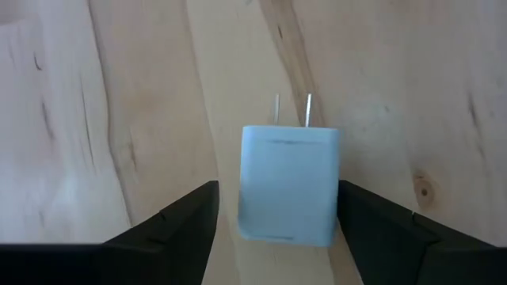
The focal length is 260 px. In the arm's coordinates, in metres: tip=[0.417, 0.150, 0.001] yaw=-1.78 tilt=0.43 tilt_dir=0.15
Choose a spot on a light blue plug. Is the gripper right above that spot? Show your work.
Light blue plug: at (289, 184)
Spot straight below the gripper: (279, 189)
Error right in the image ≈ 0.005 m
Error up in the image ≈ 0.003 m
Image right, in the arm's axes = (cos(yaw), sin(yaw)) = (cos(-1.78), sin(-1.78)) = (-0.208, -0.978)
Image up, in the arm's axes = (-sin(yaw), cos(yaw)) = (0.978, -0.208)
Move = error right * image right + error up * image up = 0.005 * (-0.208, -0.978) + 0.003 * (0.978, -0.208) = (0.002, -0.006) m
Target = tip + move = (0.417, 0.150) + (0.002, -0.006) = (0.419, 0.144) m
Distance to move = sqrt(0.002^2 + (-0.006)^2) = 0.006 m
Lined up (within 0.02 m)? 0.006 < 0.02, so yes
